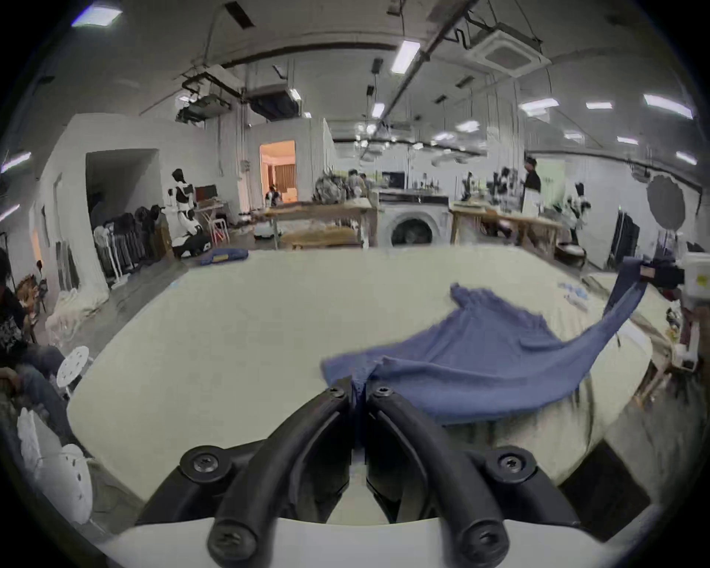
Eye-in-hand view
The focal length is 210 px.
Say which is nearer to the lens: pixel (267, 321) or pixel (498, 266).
Pixel (267, 321)

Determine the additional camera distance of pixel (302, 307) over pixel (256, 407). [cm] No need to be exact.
Around 23 centimetres

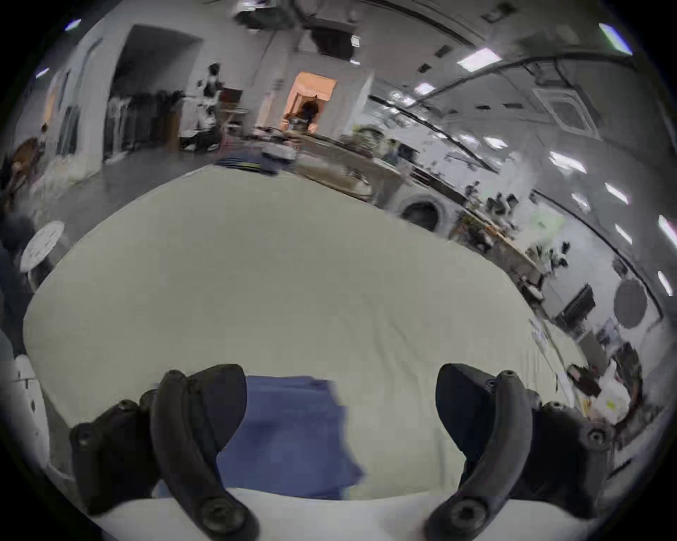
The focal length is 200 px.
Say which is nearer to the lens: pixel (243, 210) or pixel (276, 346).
Pixel (276, 346)

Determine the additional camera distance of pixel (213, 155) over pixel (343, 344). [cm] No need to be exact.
Around 223 centimetres

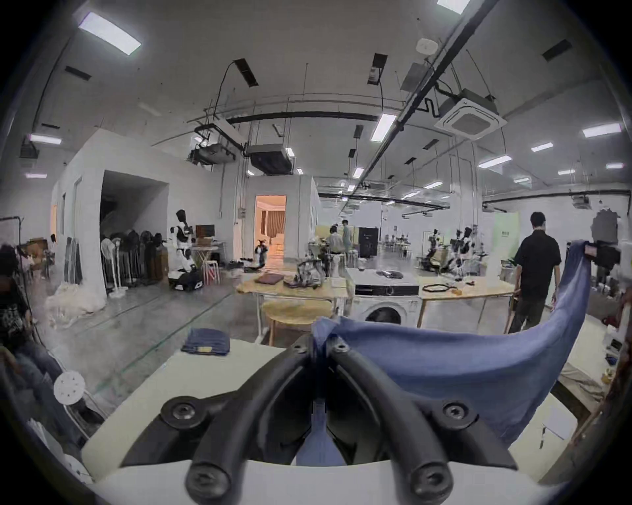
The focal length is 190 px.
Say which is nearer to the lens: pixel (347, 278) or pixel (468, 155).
Pixel (347, 278)

